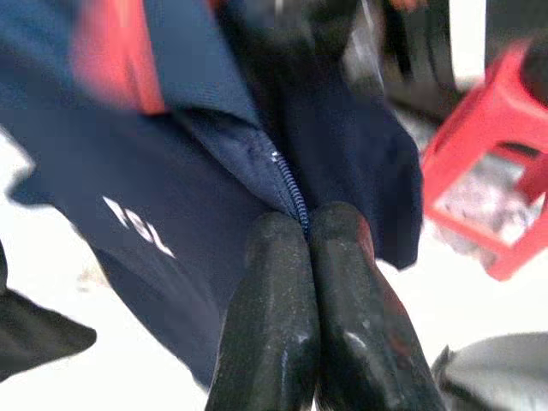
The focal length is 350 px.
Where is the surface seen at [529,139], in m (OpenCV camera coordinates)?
(0.482, -0.125, 0.657)

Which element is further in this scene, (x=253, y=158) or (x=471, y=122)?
(x=471, y=122)

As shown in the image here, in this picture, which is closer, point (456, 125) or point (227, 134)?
point (227, 134)

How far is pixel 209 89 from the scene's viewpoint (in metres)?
0.095

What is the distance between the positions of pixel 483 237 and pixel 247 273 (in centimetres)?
91.1

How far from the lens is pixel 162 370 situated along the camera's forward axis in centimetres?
73.4

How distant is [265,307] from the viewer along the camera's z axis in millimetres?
57

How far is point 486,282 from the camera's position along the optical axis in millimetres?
879

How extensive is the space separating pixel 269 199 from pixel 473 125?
2.473 feet

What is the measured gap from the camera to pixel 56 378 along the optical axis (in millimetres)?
718

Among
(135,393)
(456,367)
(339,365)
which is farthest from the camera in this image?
(135,393)

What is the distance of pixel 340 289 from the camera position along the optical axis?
2.43 inches

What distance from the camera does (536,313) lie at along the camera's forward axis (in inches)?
33.28

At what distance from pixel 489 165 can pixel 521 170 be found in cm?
9.5

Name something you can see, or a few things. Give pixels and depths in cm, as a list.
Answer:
- zip (292,190): 9.5 cm

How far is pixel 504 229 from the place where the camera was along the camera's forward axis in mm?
960

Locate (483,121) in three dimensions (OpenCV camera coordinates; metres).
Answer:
(0.412, -0.167, 0.688)

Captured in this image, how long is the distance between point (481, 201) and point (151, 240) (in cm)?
104.1
